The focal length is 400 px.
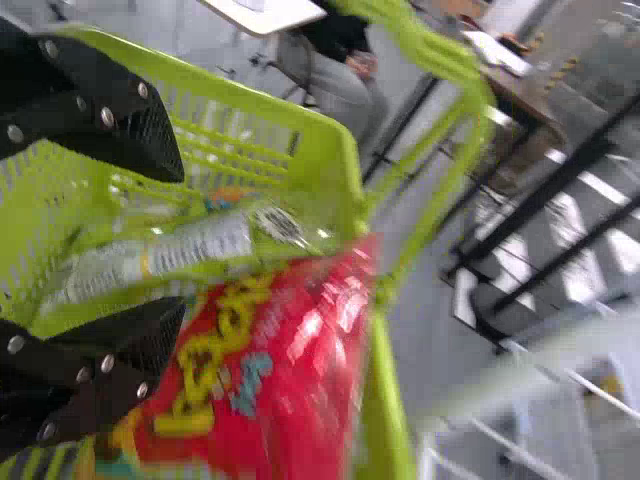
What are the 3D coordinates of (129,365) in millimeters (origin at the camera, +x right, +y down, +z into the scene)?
(-64, 42, 128)

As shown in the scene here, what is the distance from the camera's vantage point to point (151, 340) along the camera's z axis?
139mm

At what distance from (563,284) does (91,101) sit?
3.013 meters

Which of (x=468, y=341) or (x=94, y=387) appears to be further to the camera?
(x=468, y=341)

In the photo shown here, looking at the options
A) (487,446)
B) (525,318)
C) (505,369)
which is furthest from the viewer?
(525,318)

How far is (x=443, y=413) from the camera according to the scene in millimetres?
237

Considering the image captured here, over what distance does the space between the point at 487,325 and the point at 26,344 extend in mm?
2018

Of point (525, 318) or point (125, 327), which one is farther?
point (525, 318)

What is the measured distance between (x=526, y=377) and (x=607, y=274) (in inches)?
138.59

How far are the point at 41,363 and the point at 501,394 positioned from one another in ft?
0.680

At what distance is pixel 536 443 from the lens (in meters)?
1.462

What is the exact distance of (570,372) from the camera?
0.626 feet

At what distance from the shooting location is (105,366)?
0.115 metres

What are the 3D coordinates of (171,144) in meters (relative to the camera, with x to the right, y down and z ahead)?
(-0.064, -0.039, 0.163)

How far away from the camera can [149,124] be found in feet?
0.483

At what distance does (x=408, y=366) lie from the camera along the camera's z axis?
5.130ft

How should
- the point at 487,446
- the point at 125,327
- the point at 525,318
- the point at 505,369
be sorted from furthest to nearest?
the point at 525,318, the point at 487,446, the point at 505,369, the point at 125,327

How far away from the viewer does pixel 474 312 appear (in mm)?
1936

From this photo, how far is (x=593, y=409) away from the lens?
169.6 cm

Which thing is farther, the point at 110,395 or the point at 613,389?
the point at 613,389

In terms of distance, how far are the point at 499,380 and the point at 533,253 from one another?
2.813 meters

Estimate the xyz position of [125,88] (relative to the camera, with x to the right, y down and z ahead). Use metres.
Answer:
(-0.067, -0.051, 0.132)
